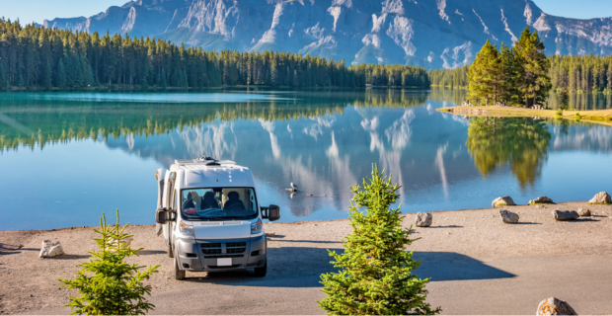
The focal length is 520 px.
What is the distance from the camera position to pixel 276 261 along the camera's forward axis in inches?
512

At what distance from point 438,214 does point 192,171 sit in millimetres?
10546

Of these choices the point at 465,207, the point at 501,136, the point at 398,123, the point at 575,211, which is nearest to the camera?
the point at 575,211

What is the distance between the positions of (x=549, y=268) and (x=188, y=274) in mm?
8268

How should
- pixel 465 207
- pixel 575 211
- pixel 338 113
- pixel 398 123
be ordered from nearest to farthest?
pixel 575 211 → pixel 465 207 → pixel 398 123 → pixel 338 113

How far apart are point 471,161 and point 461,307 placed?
2739cm

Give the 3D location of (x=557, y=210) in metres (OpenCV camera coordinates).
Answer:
(8.39, 1.76, 17.50)

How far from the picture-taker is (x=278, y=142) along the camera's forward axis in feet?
145

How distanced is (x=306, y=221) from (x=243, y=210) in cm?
725

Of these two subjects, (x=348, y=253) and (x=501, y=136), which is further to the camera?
(x=501, y=136)

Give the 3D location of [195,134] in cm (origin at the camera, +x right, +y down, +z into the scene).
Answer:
(-1014, -214, 4828)

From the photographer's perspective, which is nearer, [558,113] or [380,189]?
[380,189]

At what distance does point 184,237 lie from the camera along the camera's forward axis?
1062 centimetres

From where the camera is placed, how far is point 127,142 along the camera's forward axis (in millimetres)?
43250

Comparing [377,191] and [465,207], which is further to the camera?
[465,207]

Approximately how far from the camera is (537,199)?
21047 millimetres

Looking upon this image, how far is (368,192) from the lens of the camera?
588 centimetres

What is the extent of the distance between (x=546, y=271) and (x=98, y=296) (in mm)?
10031

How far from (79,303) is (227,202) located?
6.12m

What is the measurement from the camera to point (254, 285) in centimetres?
1081

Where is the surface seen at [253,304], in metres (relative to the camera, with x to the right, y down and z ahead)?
(-0.97, 2.68, 9.59)

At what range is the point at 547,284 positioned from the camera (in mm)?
10828

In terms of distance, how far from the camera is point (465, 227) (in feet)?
54.5
